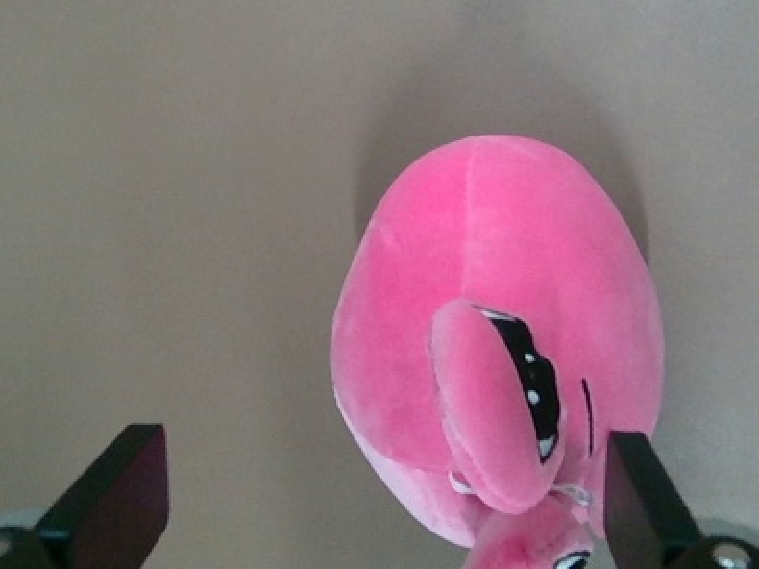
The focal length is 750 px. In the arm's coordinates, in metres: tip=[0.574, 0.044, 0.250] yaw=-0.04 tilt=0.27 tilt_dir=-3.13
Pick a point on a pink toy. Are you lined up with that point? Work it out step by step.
Pink toy: at (498, 339)
Spot straight below the gripper: (444, 395)
Offset right in the picture ≈ 0.012 m
Offset up in the picture ≈ 0.010 m
Picture right, in the arm's axes = (cos(yaw), sin(yaw)) = (cos(-0.04), sin(-0.04)) = (0.999, -0.040)
Picture up, in the arm's axes = (-sin(yaw), cos(yaw)) = (0.040, 0.999)
Move = offset right * picture right + offset up * picture up = 0.012 * (0.999, -0.040) + 0.010 * (0.040, 0.999) = (0.012, 0.010) m
Goal = tip + move = (0.574, 0.044) + (0.012, 0.010) = (0.586, 0.054) m
Distance to move = sqrt(0.012^2 + 0.010^2) = 0.016 m
Lined up (within 0.02 m)? 0.016 < 0.02, so yes
